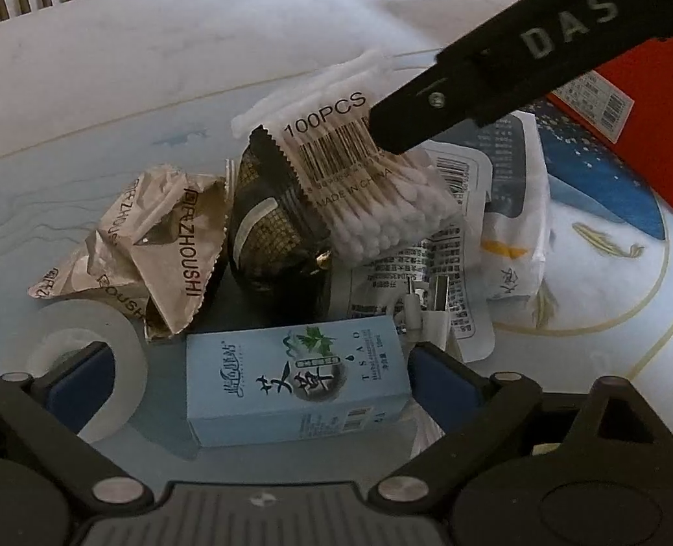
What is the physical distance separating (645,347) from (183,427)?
22.9 cm

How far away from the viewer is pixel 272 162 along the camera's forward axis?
170 millimetres

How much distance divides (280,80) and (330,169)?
213 mm

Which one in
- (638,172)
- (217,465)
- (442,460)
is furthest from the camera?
(638,172)

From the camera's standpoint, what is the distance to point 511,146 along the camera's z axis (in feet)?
0.69

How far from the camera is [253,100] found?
0.33 metres

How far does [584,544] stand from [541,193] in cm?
17.7

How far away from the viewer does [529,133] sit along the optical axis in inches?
8.50

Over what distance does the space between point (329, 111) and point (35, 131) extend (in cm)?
24.2

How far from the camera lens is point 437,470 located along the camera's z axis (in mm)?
69

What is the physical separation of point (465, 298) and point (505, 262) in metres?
0.02

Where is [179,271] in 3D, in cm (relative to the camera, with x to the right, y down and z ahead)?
(-6.1, 0.0, 18.2)

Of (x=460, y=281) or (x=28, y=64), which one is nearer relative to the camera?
(x=460, y=281)

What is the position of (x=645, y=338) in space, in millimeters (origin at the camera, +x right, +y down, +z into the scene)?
(169, 38, 222)

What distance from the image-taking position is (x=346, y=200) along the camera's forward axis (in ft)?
0.56

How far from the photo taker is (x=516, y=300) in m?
0.23

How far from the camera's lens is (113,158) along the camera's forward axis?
0.27m

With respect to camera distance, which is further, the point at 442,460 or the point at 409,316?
the point at 409,316

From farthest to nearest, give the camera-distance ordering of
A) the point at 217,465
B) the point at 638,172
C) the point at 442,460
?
the point at 638,172 > the point at 217,465 > the point at 442,460

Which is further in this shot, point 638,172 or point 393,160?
point 638,172

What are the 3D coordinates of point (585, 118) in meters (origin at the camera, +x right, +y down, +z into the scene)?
(0.196, -0.113, 0.324)

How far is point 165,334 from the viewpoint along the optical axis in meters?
0.18

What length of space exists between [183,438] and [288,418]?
48mm
